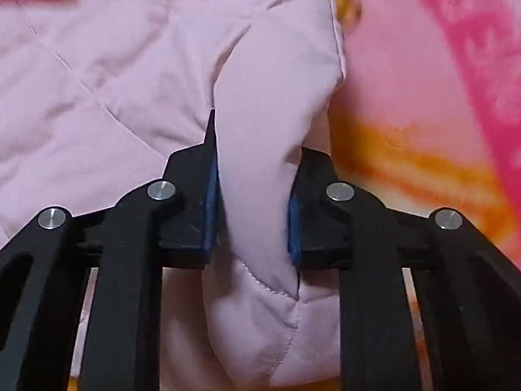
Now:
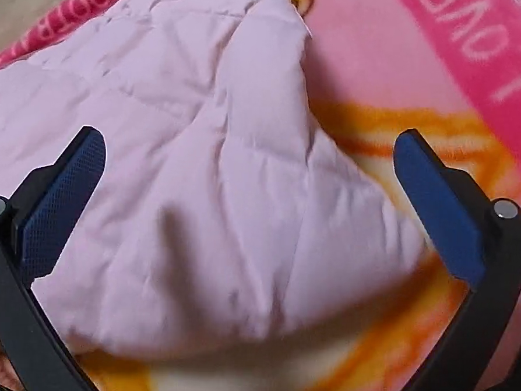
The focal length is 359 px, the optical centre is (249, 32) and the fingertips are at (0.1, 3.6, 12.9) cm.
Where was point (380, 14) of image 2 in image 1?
[422, 46]
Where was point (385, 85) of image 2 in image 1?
[413, 119]
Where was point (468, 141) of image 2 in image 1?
[479, 194]
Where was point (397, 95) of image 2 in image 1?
[423, 131]
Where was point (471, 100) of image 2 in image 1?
[491, 155]
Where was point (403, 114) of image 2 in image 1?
[424, 152]
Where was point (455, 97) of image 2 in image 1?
[477, 148]
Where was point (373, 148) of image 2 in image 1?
[388, 178]
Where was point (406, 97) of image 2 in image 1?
[431, 136]
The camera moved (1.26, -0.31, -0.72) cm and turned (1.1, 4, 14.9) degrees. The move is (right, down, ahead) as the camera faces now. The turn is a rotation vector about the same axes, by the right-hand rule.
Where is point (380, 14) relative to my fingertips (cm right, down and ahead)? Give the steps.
In image 1: (422, 46)
Lens distortion: too large to triangulate
Depth by eye: about 28.2 cm
Right of the camera: about 10.8 cm
Down from the camera: about -1.5 cm
From the fingertips = (right, down, depth) - fingertips = (10.8, -1.5, 28.2) - (0.1, 3.6, 12.9) = (10.7, -5.1, 15.3) cm
Would the fingertips close on that exact spot? no
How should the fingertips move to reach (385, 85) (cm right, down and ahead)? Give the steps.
In image 1: (413, 119)
Lens distortion: too large to triangulate
Depth by eye: about 23.2 cm
Right of the camera: about 9.3 cm
Down from the camera: about 3.6 cm
From the fingertips = (right, down, depth) - fingertips = (9.3, 3.6, 23.2) - (0.1, 3.6, 12.9) = (9.2, 0.0, 10.3) cm
Would the fingertips close on that exact spot? no
